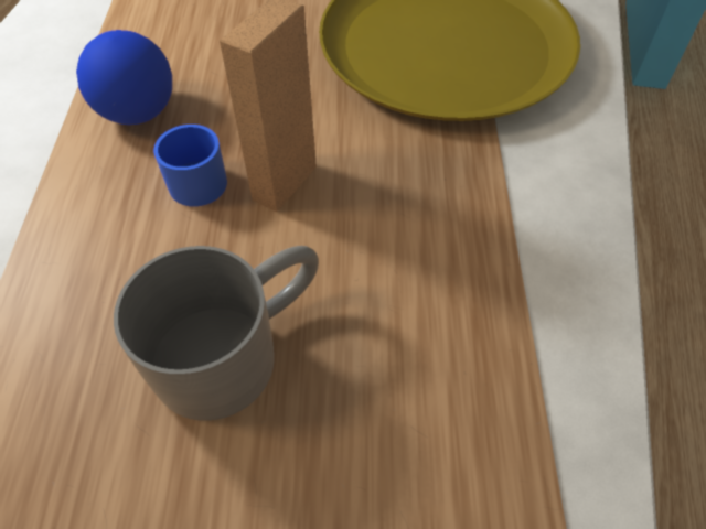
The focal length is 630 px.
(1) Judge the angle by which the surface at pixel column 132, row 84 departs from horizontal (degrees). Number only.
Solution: 63
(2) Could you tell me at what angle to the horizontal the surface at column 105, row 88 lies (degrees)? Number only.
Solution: 64
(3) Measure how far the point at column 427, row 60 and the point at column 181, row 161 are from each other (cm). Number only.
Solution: 22
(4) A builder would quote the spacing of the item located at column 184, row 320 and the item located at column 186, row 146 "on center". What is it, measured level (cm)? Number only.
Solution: 14
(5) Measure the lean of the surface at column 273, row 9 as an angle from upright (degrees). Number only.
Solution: 90
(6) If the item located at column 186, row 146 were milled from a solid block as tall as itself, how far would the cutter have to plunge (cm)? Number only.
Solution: 3
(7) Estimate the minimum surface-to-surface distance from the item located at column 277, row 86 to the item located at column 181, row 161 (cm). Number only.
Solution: 2
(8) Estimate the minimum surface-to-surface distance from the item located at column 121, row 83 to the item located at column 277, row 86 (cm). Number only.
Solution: 10
